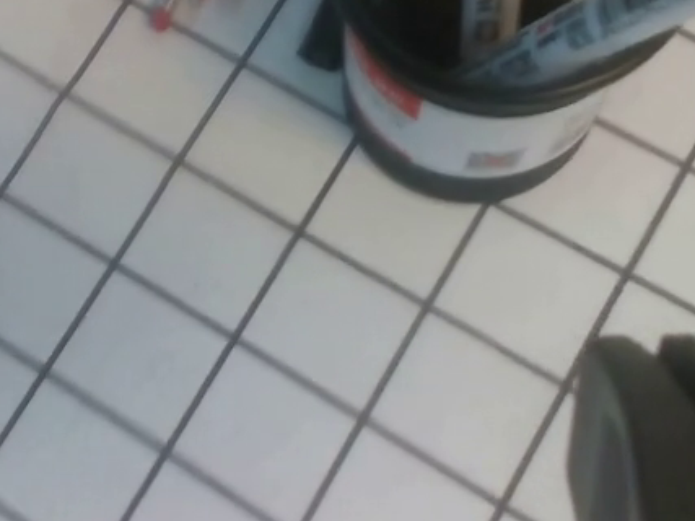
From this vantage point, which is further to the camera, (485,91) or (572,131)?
(572,131)

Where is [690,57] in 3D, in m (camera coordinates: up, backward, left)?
(0.066, -0.330, -0.111)

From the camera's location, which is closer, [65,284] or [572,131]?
[572,131]

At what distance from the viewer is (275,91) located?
13.01 inches

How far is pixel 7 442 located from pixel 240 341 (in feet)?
0.264

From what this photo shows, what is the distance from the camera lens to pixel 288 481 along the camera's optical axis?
30.4cm

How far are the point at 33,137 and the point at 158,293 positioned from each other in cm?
7.1

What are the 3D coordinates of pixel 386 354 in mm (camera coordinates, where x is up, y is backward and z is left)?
(-29, -312, -12)

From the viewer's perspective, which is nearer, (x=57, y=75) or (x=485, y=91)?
(x=485, y=91)

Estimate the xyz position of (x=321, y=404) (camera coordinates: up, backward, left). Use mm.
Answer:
(-45, -309, 8)

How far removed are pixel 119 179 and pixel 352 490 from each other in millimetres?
126

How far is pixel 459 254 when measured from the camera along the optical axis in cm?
31.8

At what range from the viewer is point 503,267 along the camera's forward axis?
31.7cm

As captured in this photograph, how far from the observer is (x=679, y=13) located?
19.2cm

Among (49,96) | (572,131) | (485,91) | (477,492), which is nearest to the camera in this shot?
(485,91)

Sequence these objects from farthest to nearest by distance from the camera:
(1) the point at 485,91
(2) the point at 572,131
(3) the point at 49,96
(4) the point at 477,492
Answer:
(3) the point at 49,96, (4) the point at 477,492, (2) the point at 572,131, (1) the point at 485,91

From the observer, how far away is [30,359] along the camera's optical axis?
31.4 centimetres

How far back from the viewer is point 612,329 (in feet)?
1.024

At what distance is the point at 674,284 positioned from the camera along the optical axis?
31.5 cm

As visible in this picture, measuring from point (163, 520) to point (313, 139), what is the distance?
13.1 cm

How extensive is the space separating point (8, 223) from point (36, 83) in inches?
1.98

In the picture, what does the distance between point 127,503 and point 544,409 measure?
0.131 meters

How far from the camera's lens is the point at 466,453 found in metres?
0.305
